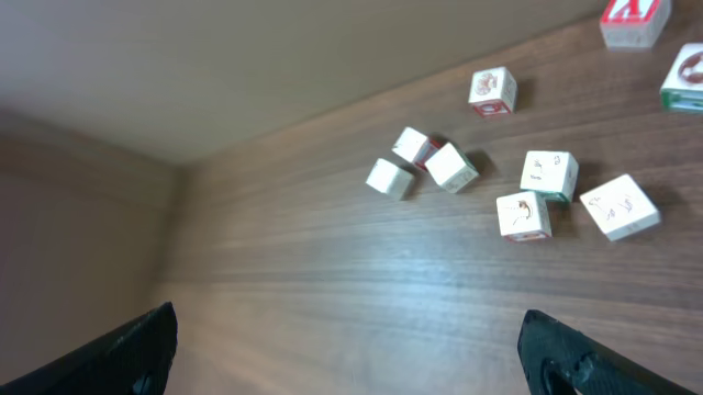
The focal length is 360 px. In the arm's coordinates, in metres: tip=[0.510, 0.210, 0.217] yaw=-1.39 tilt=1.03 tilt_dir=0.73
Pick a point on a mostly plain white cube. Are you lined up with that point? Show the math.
Mostly plain white cube: at (389, 180)
Spot straight below the gripper: (556, 338)
Gap right in the image ≈ -0.118 m
Gap up in the image ≈ 0.149 m
Image right, in the arm's axes = (cos(yaw), sin(yaw)) = (cos(-1.39), sin(-1.39)) = (0.180, -0.984)
Image up, in the arm's axes = (-sin(yaw), cos(yaw)) = (0.984, 0.180)
Move = gap right × image right + gap up × image up = -0.118 × (0.180, -0.984) + 0.149 × (0.984, 0.180) = (0.125, 0.143) m
Goal = tip + move = (0.510, 0.210) + (0.125, 0.143) = (0.635, 0.353) m
Length of the move = √(0.125² + 0.143²) = 0.190 m
Lined up (within 0.02 m)? 0.190 ≥ 0.02, so no
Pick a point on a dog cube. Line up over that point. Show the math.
Dog cube: at (623, 212)
Spot straight below the gripper: (556, 338)
Gap right in the image ≈ 0.059 m
Gap up in the image ≈ 0.073 m
Image right, in the arm's axes = (cos(yaw), sin(yaw)) = (cos(-1.39), sin(-1.39)) = (0.180, -0.984)
Image up, in the arm's axes = (-sin(yaw), cos(yaw)) = (0.984, 0.180)
Move = gap right × image right + gap up × image up = 0.059 × (0.180, -0.984) + 0.073 × (0.984, 0.180) = (0.082, -0.045) m
Goal = tip + move = (0.510, 0.210) + (0.082, -0.045) = (0.592, 0.165) m
Length of the move = √(0.082² + (-0.045)²) = 0.094 m
Lined up before the move (within 0.02 m)? 0.094 ≥ 0.02, so no
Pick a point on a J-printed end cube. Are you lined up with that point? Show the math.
J-printed end cube: at (494, 86)
Spot straight below the gripper: (556, 338)
Gap right in the image ≈ -0.002 m
Gap up in the image ≈ 0.203 m
Image right, in the arm's axes = (cos(yaw), sin(yaw)) = (cos(-1.39), sin(-1.39)) = (0.180, -0.984)
Image up, in the arm's axes = (-sin(yaw), cos(yaw)) = (0.984, 0.180)
Move = gap right × image right + gap up × image up = -0.002 × (0.180, -0.984) + 0.203 × (0.984, 0.180) = (0.199, 0.039) m
Goal = tip + move = (0.510, 0.210) + (0.199, 0.039) = (0.709, 0.249) m
Length of the move = √(0.199² + 0.039²) = 0.203 m
Lined up (within 0.02 m)? 0.203 ≥ 0.02, so no
